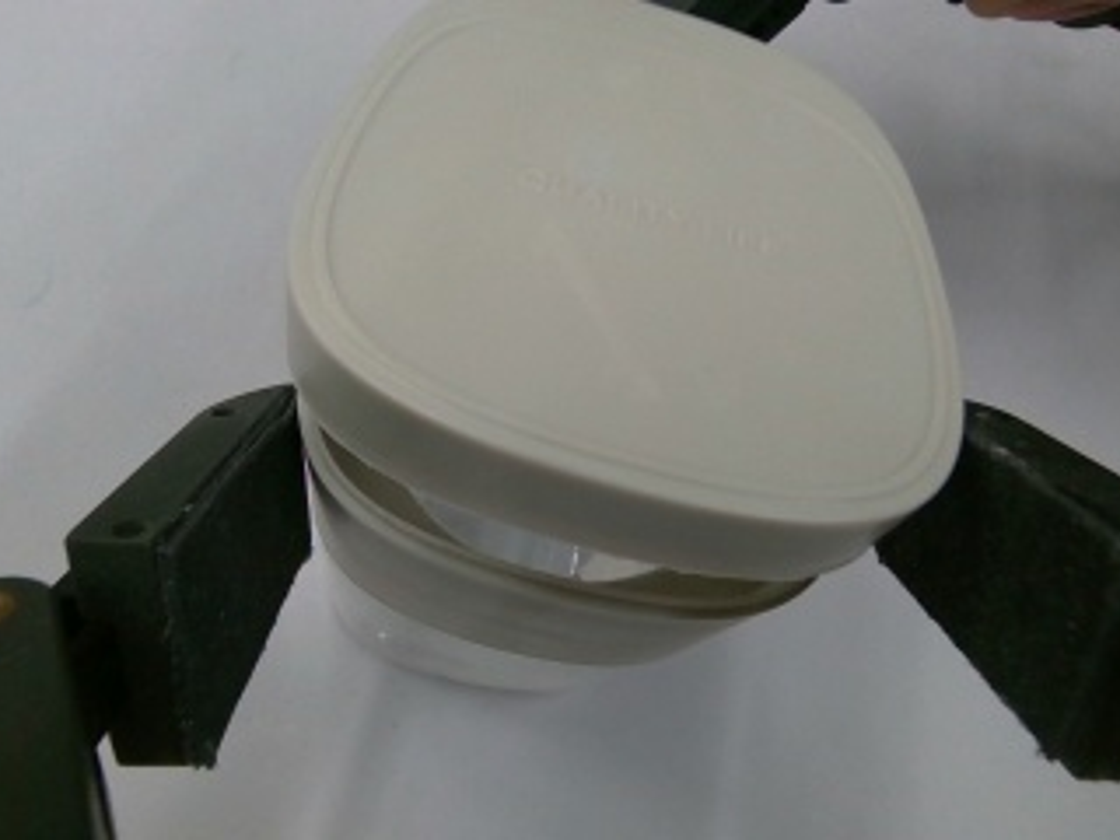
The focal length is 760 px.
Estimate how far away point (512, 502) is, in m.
0.068
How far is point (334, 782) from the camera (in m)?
0.164
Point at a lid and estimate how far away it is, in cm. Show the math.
Pixel: (617, 264)
Edge pixels: (300, 214), (952, 344)
Apparent size = sqrt((952 - 300)**2 + (344 - 214)**2) = 665 px
Real size ~ 6.9 cm
Depth = focal length * real size / apparent size = 760 * 6.9 / 665 = 7.9 cm
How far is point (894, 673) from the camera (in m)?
0.196
